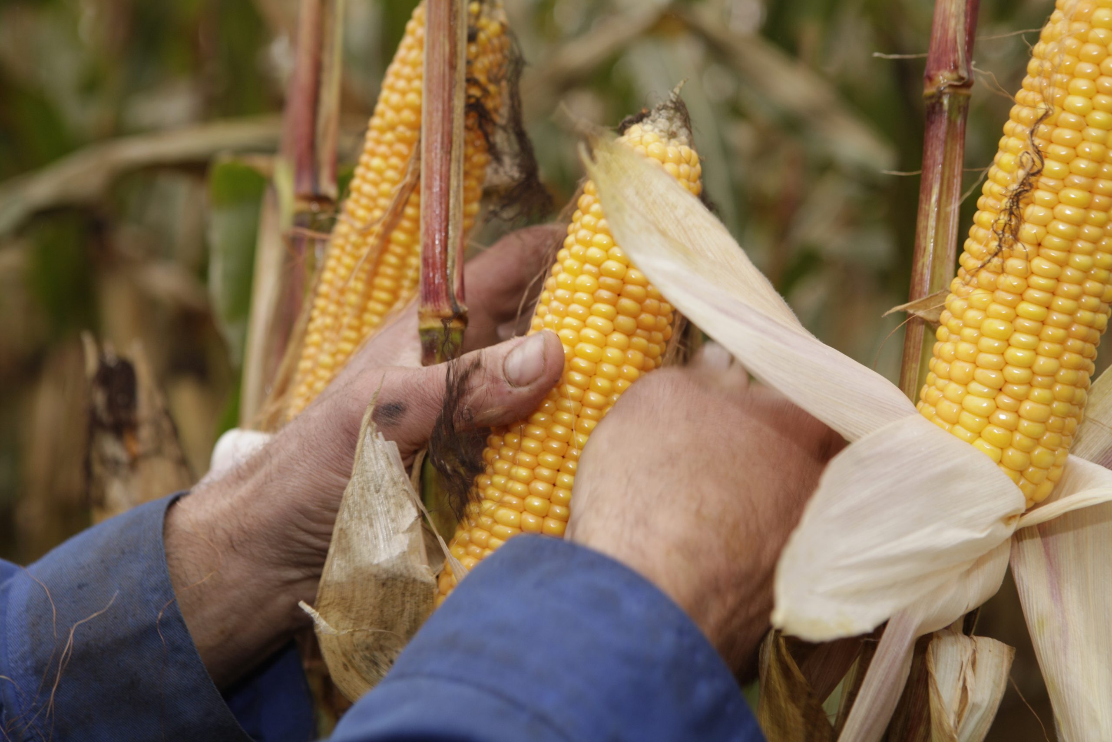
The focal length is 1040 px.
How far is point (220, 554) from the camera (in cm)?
39.9
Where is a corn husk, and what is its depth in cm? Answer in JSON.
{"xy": [372, 570], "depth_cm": 34.3}
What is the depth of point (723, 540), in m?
0.31
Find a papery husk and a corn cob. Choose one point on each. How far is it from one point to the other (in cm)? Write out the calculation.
Papery husk: at (733, 295), depth ≈ 31.8 cm
Corn cob: at (594, 361), depth ≈ 34.9 cm
Gap in the image plane ≈ 4.6 cm
Depth gap = 34.9 − 31.8 = 3.1 cm
Total distance = √(gap in the image plane² + depth gap²) = √(4.6² + 3.1²) = 5.5 cm
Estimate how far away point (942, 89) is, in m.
0.36
